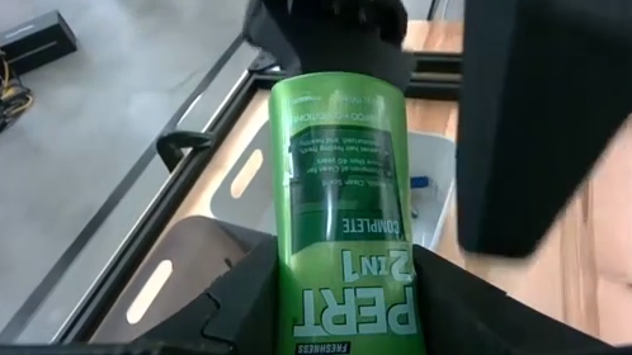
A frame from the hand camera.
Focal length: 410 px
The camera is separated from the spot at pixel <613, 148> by 1.4 ft.
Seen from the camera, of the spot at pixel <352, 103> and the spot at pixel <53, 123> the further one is the spot at pixel <53, 123>.
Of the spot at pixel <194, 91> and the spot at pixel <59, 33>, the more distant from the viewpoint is the spot at pixel <59, 33>.
